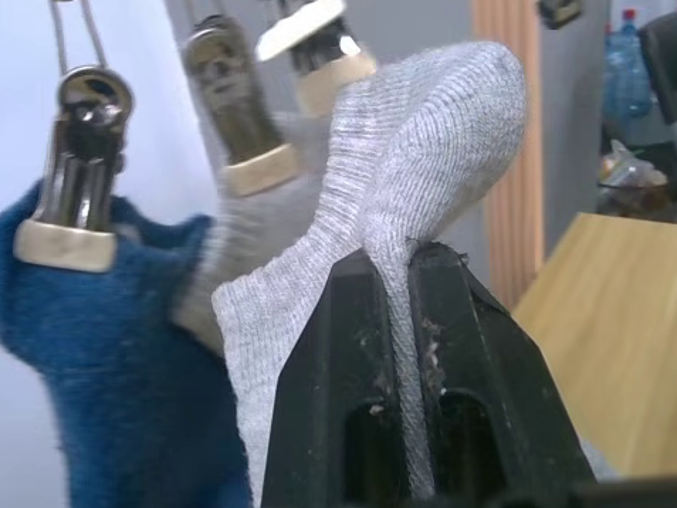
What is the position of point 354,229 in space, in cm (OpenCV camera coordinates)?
(0.3, -0.5, 10.7)

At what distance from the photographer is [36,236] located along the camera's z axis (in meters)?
0.124

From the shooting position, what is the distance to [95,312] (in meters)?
0.127

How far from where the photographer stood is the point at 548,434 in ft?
0.200

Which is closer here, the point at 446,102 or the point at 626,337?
the point at 446,102

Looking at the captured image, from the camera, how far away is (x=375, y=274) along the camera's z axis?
9.0 centimetres

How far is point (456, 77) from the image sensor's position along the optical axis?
97 mm

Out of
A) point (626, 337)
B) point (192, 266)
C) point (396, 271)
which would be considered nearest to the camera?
point (396, 271)

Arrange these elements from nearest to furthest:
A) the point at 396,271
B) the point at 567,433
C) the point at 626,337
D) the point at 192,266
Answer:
the point at 567,433
the point at 396,271
the point at 192,266
the point at 626,337

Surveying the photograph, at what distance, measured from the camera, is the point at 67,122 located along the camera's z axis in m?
0.121

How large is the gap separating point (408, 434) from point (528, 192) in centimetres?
36.4

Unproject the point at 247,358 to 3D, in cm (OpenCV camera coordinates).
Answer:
(-1.9, 2.2, 11.9)

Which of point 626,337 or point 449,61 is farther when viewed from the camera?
point 626,337

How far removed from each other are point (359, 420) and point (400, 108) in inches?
2.36

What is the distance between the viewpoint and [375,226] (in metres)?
0.098

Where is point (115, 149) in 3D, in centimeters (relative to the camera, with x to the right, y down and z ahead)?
(-5.1, -2.4, 12.8)

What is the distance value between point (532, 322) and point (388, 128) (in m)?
0.348

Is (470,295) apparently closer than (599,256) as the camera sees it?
Yes

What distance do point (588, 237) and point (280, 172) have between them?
1.406 feet

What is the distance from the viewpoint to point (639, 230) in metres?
0.489

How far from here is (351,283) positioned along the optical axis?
0.088m

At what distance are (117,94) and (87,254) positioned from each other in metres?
0.037
